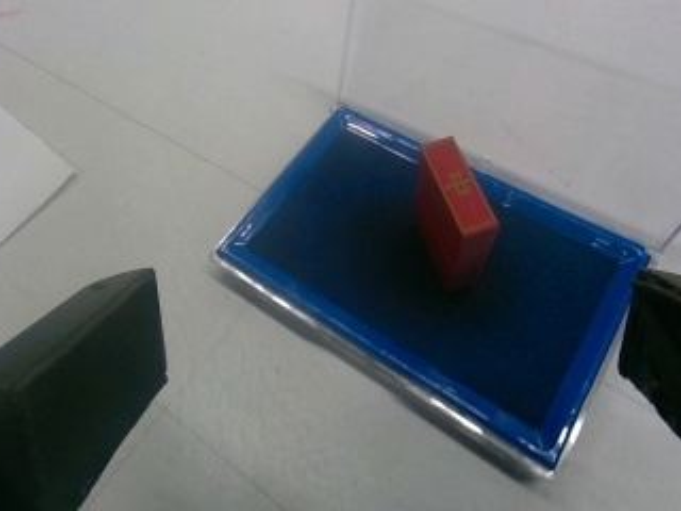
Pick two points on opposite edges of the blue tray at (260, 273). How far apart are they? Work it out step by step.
Actual size: about 13.2 cm
Edges: (258, 204), (601, 365)
Apparent size = sqrt((601 - 258)^2 + (365 - 204)^2) = 379 px
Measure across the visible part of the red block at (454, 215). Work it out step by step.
Actual size: about 4.3 cm
Edges: (421, 144), (479, 270)
Apparent size = sqrt((479 - 421)^2 + (270 - 144)^2) = 139 px
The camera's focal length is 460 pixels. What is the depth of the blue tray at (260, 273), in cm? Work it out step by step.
Distance = focal length * actual size / apparent size = 460 * 13.2 / 379 = 16.0 cm
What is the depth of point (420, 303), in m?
0.16
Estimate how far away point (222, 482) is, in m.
0.15
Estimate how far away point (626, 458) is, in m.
0.15
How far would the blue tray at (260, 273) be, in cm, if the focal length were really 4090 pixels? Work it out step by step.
Distance = focal length * actual size / apparent size = 4090 * 13.2 / 379 = 142.4 cm
